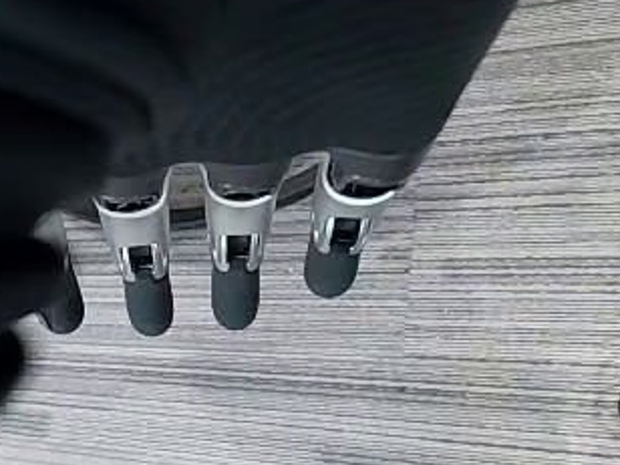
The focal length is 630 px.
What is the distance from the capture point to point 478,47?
78 mm

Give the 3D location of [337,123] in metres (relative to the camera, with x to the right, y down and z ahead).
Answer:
(0.003, -0.012, 0.081)

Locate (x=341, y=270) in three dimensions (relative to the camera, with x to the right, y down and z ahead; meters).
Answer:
(0.009, 0.011, 0.188)

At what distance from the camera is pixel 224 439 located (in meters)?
0.641

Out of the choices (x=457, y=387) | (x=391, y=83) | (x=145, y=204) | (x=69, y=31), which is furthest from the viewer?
(x=457, y=387)

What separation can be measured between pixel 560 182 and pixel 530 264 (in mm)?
77

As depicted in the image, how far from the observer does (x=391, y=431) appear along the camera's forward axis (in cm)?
61.0

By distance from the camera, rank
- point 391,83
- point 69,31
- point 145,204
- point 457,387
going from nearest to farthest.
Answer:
point 69,31 < point 391,83 < point 145,204 < point 457,387

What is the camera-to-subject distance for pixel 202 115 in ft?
0.222

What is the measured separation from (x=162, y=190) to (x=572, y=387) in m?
0.549

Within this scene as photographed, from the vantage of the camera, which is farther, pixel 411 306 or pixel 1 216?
pixel 411 306

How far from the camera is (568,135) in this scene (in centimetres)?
65.0

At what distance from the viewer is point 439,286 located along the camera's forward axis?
635 millimetres

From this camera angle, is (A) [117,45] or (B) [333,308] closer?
(A) [117,45]

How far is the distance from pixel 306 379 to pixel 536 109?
0.320 m

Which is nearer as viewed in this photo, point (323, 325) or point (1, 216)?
point (1, 216)

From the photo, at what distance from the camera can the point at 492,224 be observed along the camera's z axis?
64.0 cm

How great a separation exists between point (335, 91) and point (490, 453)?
58.3 centimetres

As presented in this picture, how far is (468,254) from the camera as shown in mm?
637

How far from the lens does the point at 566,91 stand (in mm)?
661

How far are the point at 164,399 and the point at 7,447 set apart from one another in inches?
8.87

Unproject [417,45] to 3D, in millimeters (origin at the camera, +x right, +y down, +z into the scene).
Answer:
(10, -17, 69)

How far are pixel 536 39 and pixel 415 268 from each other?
9.05 inches
